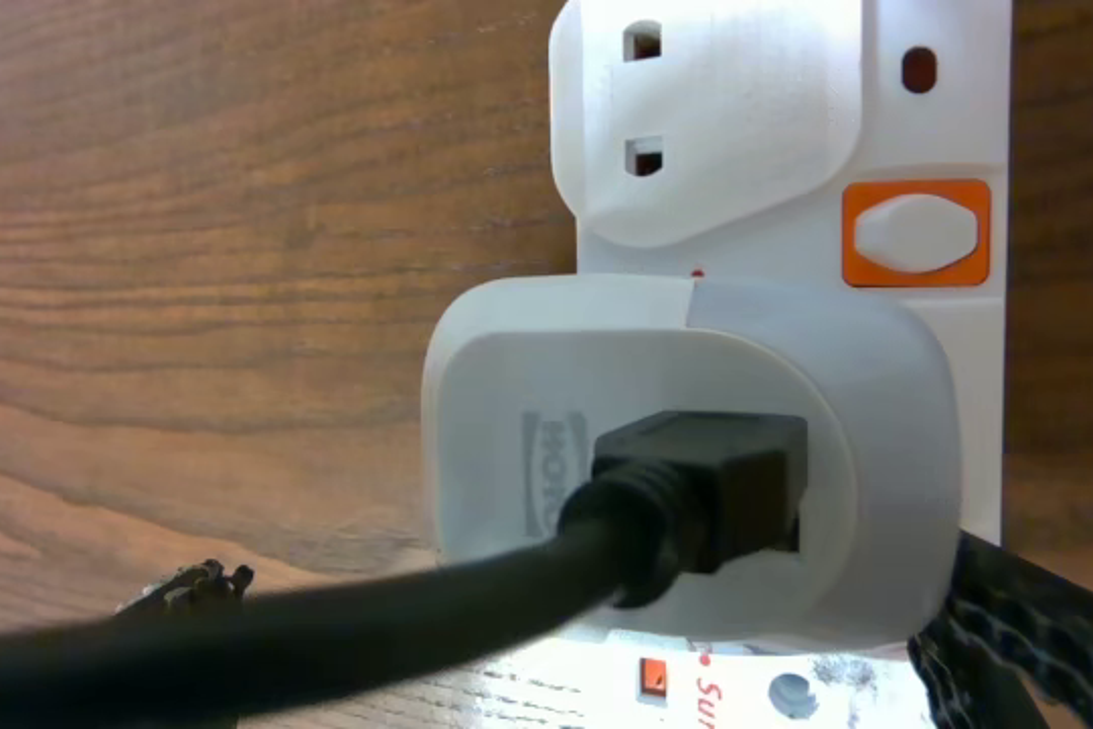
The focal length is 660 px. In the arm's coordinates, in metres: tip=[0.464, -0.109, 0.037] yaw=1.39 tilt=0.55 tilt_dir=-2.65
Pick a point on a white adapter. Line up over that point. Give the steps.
White adapter: pixel (569, 355)
Where the gripper would land: (626, 519)
Offset right in the image ≈ 0.008 m (measured parallel to the ground, though from here the point appears left of the landing spot)
Offset up in the image ≈ 0.036 m
Image right, in the arm's axes = (cos(yaw), sin(yaw)) = (cos(1.39), sin(1.39)) = (0.180, 0.984)
Image up, in the arm's axes = (-sin(yaw), cos(yaw)) = (-0.984, 0.180)
Move = offset right * image right + offset up * image up = 0.008 * (0.180, 0.984) + 0.036 * (-0.984, 0.180) = (-0.034, 0.014) m
Target = tip + move = (0.464, -0.109) + (-0.034, 0.014) = (0.430, -0.095) m
Distance to move = sqrt((-0.034)^2 + 0.014^2) = 0.037 m
Lined up already (within 0.02 m)? 0.037 >= 0.02, so no
